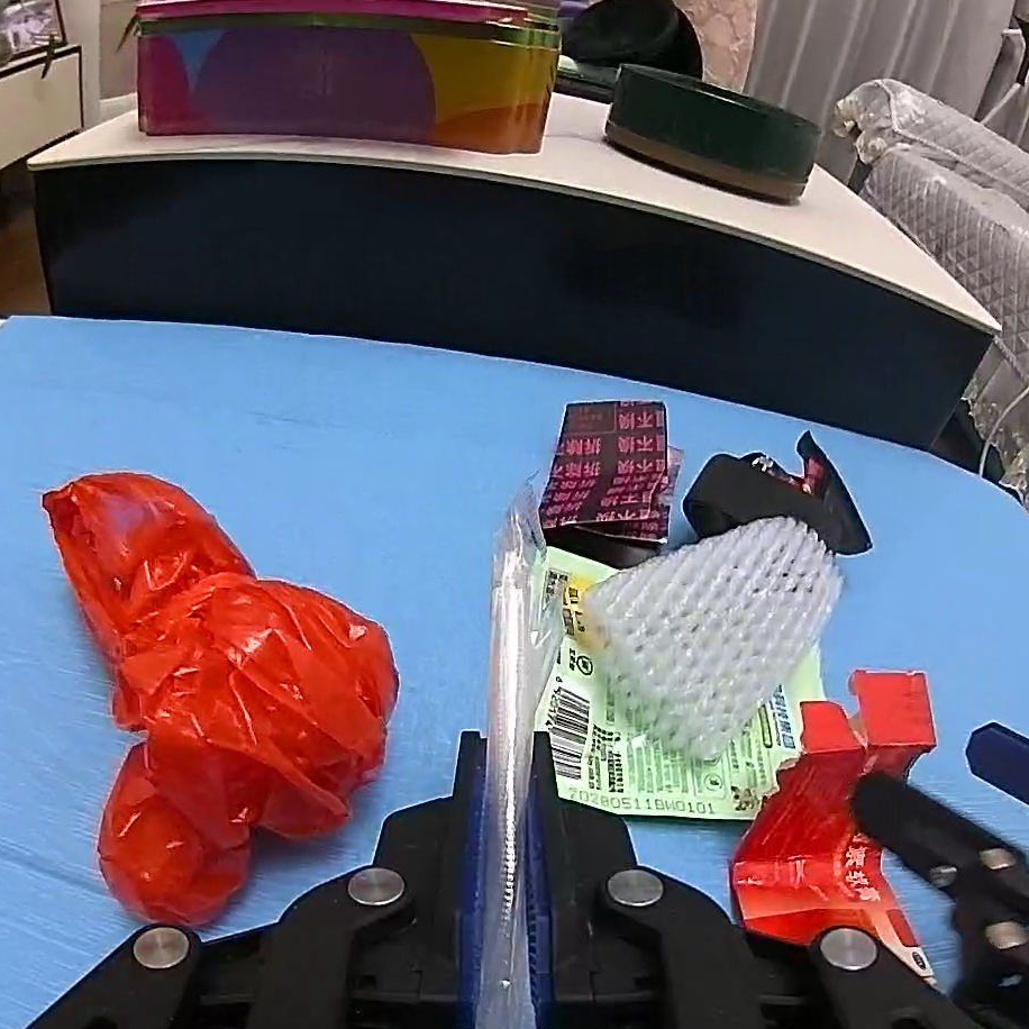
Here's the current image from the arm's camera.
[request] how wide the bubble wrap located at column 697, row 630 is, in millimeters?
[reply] 57
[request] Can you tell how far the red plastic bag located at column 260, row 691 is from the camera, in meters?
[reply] 0.139
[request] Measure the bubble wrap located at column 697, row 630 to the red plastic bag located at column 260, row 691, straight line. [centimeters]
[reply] 13.0
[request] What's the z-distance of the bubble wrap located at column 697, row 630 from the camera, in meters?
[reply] 0.207
